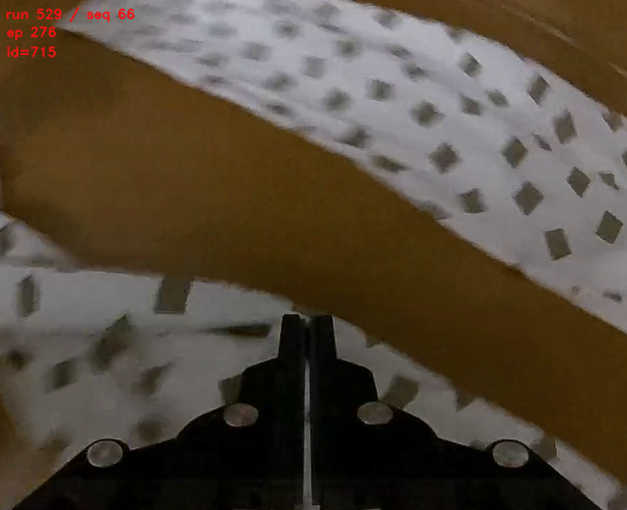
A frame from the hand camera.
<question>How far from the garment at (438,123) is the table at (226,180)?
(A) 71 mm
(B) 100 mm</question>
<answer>(B) 100 mm</answer>
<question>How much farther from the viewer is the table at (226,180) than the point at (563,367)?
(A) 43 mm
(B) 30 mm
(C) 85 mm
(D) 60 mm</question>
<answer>(A) 43 mm</answer>
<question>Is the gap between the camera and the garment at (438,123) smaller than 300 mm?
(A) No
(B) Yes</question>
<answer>(B) Yes</answer>
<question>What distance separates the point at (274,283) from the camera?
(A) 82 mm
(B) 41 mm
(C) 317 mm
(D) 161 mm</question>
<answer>(D) 161 mm</answer>
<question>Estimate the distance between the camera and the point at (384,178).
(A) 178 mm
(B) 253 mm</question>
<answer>(A) 178 mm</answer>
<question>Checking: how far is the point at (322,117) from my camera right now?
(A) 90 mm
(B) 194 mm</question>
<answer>(B) 194 mm</answer>
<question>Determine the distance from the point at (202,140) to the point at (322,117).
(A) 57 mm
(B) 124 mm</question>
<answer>(A) 57 mm</answer>
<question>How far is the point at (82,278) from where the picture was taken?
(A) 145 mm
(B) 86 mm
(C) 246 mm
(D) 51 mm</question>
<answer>(A) 145 mm</answer>
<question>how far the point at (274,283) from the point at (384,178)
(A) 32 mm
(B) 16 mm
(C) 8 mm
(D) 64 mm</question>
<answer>(D) 64 mm</answer>
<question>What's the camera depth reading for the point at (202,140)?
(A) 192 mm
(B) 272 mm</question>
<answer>(A) 192 mm</answer>
